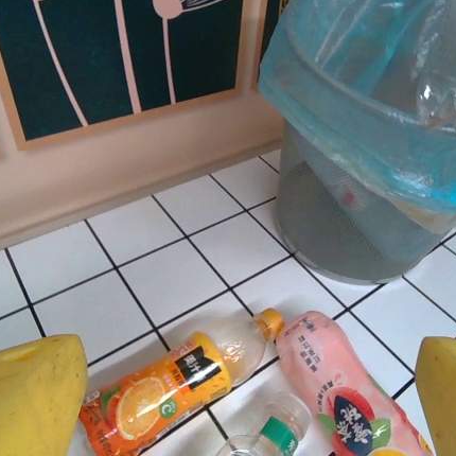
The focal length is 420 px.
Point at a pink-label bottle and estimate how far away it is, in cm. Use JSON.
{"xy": [364, 421], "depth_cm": 34.1}
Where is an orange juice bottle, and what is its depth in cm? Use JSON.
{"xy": [127, 414], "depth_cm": 32.9}
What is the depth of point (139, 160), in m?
0.62
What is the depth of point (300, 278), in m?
0.52
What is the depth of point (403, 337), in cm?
47.4
